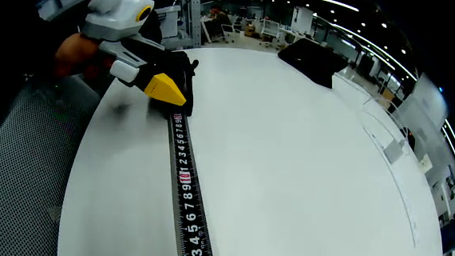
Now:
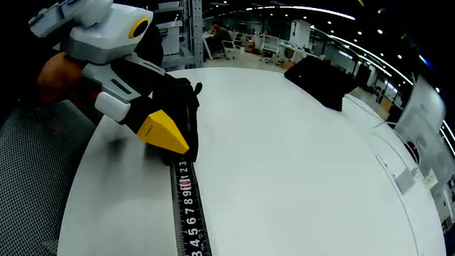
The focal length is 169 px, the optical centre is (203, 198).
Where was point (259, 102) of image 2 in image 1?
[251, 76]
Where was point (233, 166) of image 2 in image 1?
[224, 121]
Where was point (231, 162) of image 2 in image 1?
[222, 119]
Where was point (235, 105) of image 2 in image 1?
[229, 78]
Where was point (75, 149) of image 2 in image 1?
[82, 117]
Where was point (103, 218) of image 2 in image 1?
[109, 164]
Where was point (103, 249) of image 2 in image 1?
[108, 189]
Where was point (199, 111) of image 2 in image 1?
[195, 80]
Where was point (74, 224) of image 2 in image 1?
[81, 174]
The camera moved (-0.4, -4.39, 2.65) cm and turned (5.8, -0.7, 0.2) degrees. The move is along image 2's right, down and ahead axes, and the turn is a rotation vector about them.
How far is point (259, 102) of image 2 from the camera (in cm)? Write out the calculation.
In image 1: (251, 76)
Lens distortion: too large to triangulate
Depth by eye ~ 28.6 cm
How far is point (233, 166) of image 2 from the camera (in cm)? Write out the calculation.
In image 1: (224, 121)
Lens distortion: too large to triangulate
Depth by eye ~ 19.3 cm
